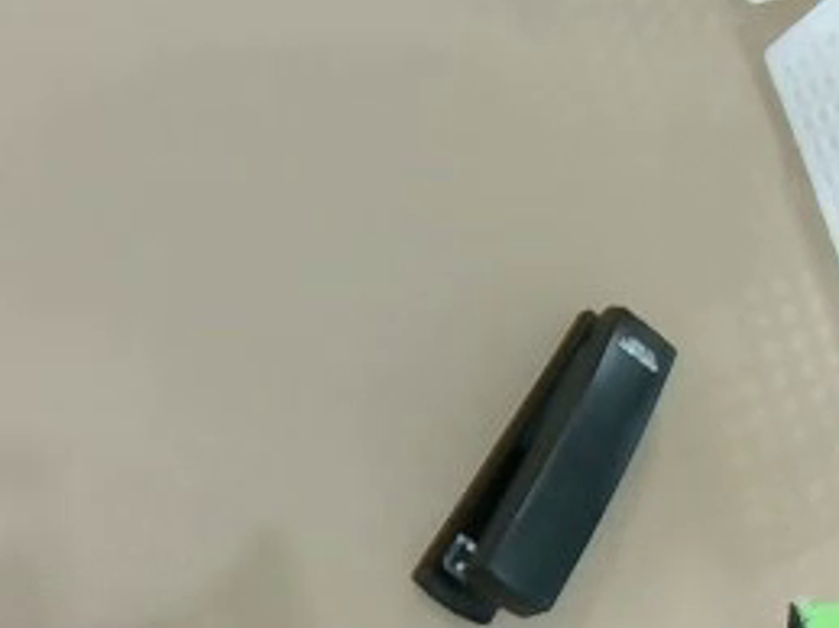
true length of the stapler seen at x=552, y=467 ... 12.0 cm
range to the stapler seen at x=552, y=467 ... 37.7 cm
